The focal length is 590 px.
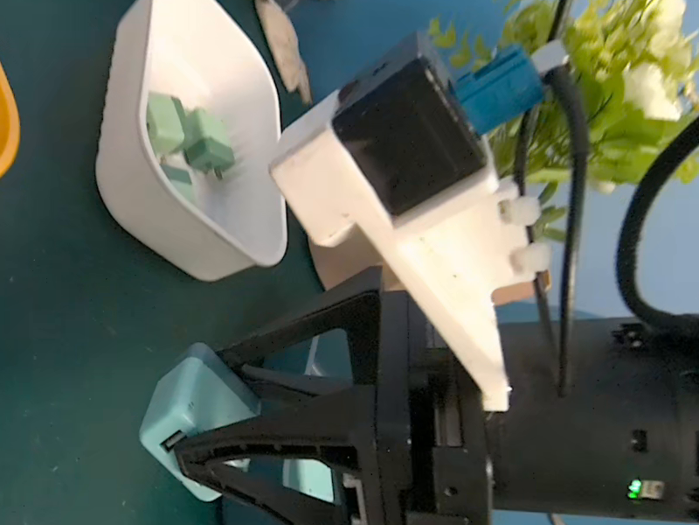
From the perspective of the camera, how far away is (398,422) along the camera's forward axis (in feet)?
0.60

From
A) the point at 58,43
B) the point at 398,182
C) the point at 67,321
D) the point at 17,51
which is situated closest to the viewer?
the point at 398,182

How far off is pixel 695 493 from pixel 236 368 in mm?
141

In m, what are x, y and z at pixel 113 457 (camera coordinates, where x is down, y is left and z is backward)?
(0.106, 0.134, -0.313)

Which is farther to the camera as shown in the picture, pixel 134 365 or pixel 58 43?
pixel 58 43

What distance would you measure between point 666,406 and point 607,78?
39.6 centimetres

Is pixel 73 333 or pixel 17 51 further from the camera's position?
pixel 17 51

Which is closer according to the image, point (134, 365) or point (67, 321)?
point (67, 321)

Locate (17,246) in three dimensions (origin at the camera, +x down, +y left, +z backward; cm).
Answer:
(-0.9, 18.7, -29.7)

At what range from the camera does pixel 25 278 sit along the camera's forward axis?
0.30m

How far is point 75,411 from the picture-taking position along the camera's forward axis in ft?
0.98

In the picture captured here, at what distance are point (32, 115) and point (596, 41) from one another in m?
0.43

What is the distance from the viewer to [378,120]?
0.15 m

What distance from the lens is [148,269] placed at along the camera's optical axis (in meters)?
0.39

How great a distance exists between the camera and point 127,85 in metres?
0.38

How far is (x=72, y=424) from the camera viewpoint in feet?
0.97

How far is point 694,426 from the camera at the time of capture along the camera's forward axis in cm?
19.2

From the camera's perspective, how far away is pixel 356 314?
0.23 metres

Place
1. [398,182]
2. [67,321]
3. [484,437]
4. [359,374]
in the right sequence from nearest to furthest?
[398,182] < [484,437] < [359,374] < [67,321]

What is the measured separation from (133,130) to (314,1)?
54.8 cm

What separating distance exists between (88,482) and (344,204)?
233 millimetres

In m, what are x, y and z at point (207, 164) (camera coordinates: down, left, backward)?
(-0.077, 0.119, -0.482)

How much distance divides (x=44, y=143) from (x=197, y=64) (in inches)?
9.09
